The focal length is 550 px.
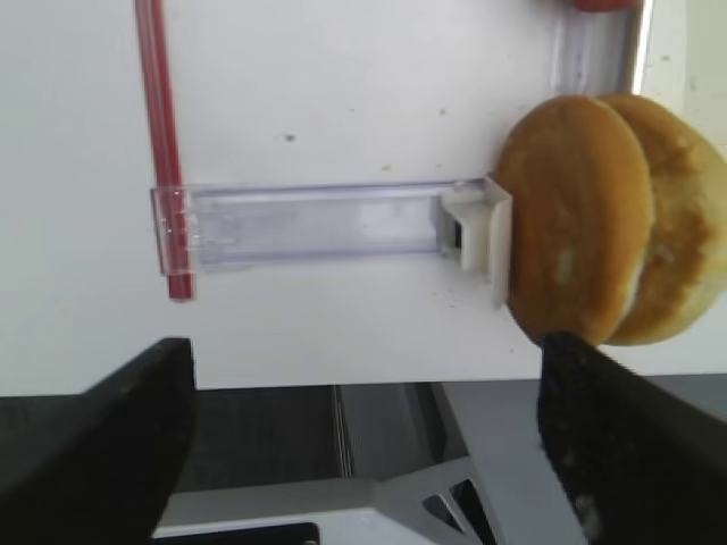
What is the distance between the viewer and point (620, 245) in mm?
155

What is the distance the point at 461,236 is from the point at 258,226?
0.299 ft

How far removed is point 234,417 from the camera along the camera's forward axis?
42.34 inches

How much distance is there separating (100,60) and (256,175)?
0.074 metres

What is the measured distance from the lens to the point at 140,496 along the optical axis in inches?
3.75

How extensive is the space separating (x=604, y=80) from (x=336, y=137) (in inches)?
4.42

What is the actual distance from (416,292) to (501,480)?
0.299 metres

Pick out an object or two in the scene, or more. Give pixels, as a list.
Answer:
- clear holder [341,218]

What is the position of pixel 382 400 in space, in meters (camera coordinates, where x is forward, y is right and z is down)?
(0.695, 0.022, 0.192)

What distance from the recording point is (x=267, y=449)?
1.102 meters

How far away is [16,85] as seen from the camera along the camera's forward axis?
0.224 metres

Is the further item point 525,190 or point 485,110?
point 485,110

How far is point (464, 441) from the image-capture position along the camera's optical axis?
512 millimetres

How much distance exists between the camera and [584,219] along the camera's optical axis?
0.166 meters

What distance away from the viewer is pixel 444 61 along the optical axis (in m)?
0.227

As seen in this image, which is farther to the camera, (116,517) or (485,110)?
(485,110)

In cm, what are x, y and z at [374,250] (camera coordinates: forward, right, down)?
(25.0, 0.4, 0.2)

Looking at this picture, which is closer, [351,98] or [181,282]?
[351,98]
